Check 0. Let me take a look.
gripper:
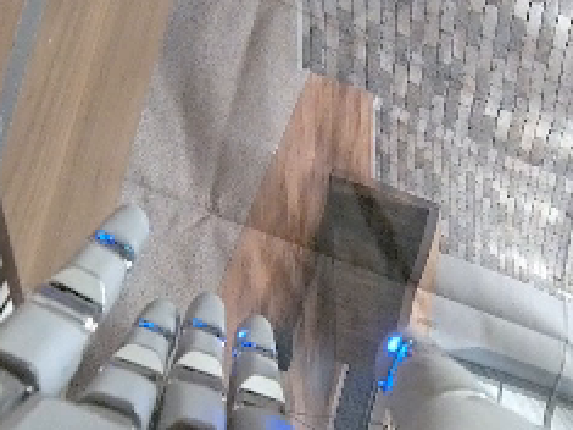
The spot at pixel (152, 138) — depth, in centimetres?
55.2cm
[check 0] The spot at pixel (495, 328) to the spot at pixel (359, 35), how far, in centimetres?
32.6cm
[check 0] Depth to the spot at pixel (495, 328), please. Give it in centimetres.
56.4cm
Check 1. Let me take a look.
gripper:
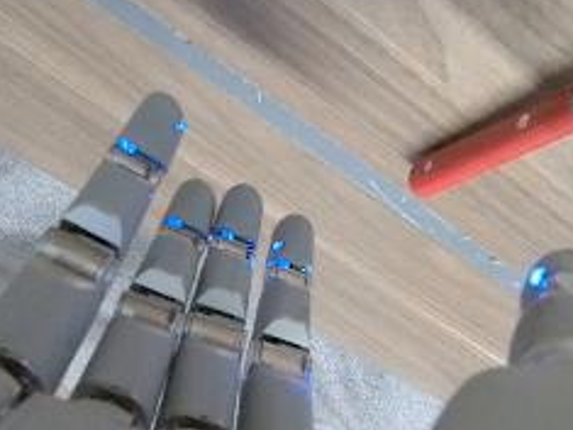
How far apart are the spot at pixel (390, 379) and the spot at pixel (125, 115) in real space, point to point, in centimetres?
41.1cm
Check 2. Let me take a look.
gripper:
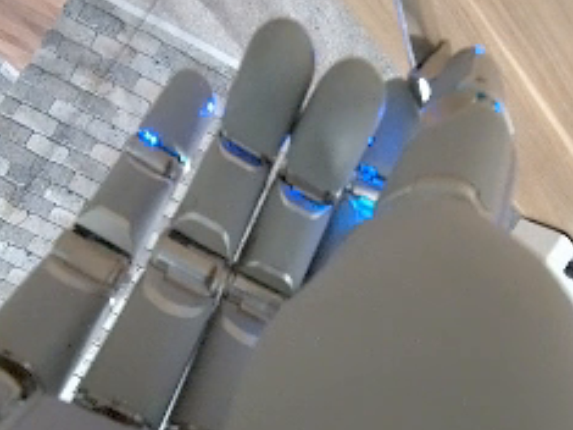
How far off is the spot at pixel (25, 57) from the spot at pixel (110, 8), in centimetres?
8.0cm
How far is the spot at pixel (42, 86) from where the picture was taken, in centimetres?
47.9cm
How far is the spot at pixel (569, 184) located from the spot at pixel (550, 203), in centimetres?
7.0cm
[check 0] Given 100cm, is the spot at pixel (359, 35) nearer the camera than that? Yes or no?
yes
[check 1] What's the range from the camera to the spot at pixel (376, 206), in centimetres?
30.1cm
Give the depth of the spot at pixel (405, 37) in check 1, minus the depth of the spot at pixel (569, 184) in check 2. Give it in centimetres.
-32.0cm
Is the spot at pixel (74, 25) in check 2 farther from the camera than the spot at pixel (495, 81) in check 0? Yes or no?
no
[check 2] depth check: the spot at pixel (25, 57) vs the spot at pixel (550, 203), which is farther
the spot at pixel (550, 203)
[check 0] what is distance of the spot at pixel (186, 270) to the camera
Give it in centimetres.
52.7cm
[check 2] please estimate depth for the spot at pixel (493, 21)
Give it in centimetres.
39.1cm
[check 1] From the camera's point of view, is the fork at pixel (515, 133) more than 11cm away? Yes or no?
yes
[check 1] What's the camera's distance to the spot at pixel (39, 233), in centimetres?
48.8cm
